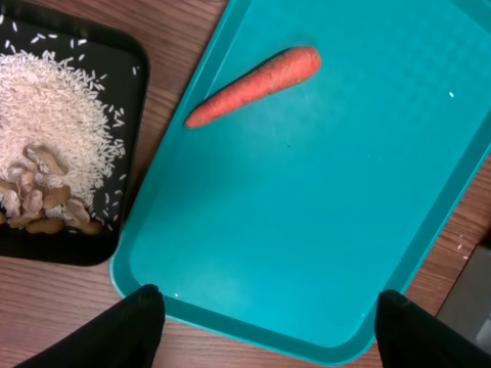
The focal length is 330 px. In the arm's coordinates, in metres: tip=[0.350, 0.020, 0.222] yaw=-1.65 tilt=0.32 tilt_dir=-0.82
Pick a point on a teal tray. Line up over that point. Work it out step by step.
Teal tray: pixel (301, 194)
Spot straight below the gripper: (216, 168)
Error right in the picture ≈ 0.083 m
Error up in the picture ≈ -0.030 m
Picture right, in the arm's axes = (cos(yaw), sin(yaw)) = (cos(-1.65), sin(-1.65)) = (-0.079, -0.997)
Picture up, in the arm's axes = (-sin(yaw), cos(yaw)) = (0.997, -0.079)
Move = error right × picture right + error up × picture up = 0.083 × (-0.079, -0.997) + (-0.030) × (0.997, -0.079) = (-0.036, -0.080) m
Goal = tip + move = (0.350, 0.020) + (-0.036, -0.080) = (0.314, -0.060) m
Length of the move = √((-0.036)² + (-0.080)²) = 0.088 m
Lined up before moving (within 0.02 m)? 0.088 ≥ 0.02, so no
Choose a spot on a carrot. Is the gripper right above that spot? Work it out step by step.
Carrot: pixel (294, 65)
Spot straight below the gripper: (216, 168)
Error right in the picture ≈ 0.063 m
Error up in the picture ≈ 0.089 m
Picture right, in the arm's axes = (cos(yaw), sin(yaw)) = (cos(-1.65), sin(-1.65)) = (-0.079, -0.997)
Picture up, in the arm's axes = (-sin(yaw), cos(yaw)) = (0.997, -0.079)
Move = error right × picture right + error up × picture up = 0.063 × (-0.079, -0.997) + 0.089 × (0.997, -0.079) = (0.084, -0.070) m
Goal = tip + move = (0.350, 0.020) + (0.084, -0.070) = (0.434, -0.050) m
Length of the move = √(0.084² + (-0.070)²) = 0.109 m
Lined up (within 0.02 m)? 0.109 ≥ 0.02, so no
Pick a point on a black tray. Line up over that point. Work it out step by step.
Black tray: pixel (114, 51)
Spot straight below the gripper: (216, 168)
Error right in the picture ≈ -0.081 m
Error up in the picture ≈ 0.098 m
Picture right, in the arm's axes = (cos(yaw), sin(yaw)) = (cos(-1.65), sin(-1.65)) = (-0.079, -0.997)
Picture up, in the arm's axes = (-sin(yaw), cos(yaw)) = (0.997, -0.079)
Move = error right × picture right + error up × picture up = -0.081 × (-0.079, -0.997) + 0.098 × (0.997, -0.079) = (0.104, 0.073) m
Goal = tip + move = (0.350, 0.020) + (0.104, 0.073) = (0.454, 0.093) m
Length of the move = √(0.104² + 0.073²) = 0.127 m
Lined up before moving (within 0.02 m)? 0.127 ≥ 0.02, so no
